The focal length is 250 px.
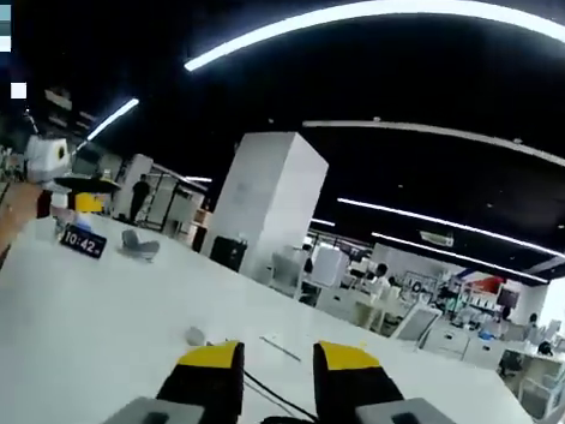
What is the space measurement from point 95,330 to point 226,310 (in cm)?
42.9

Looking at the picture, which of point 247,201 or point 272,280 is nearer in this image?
point 272,280

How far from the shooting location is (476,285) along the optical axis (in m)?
3.980

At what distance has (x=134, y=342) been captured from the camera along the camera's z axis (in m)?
0.301

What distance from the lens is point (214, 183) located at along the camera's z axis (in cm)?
456.1

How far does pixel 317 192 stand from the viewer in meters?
4.163

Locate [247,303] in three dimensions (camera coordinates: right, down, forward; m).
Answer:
(-0.122, 0.319, 0.844)

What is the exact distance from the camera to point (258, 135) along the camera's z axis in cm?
394.5

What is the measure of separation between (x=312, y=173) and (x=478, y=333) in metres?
3.243

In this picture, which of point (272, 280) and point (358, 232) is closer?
point (272, 280)

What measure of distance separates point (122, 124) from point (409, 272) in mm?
7526

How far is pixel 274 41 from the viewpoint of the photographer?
7.215ft

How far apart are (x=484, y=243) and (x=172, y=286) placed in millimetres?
5765

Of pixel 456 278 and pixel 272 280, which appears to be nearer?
pixel 272 280

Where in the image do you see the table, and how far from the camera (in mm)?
(73, 339), 220 mm

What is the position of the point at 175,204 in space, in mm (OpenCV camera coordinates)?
(-2729, -221, 6095)

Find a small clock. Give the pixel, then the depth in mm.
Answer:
(82, 243), 585 mm

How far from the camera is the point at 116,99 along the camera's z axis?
407.6 centimetres

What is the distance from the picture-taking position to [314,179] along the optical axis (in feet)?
13.291

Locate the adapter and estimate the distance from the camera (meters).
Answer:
(194, 335), 0.427 meters
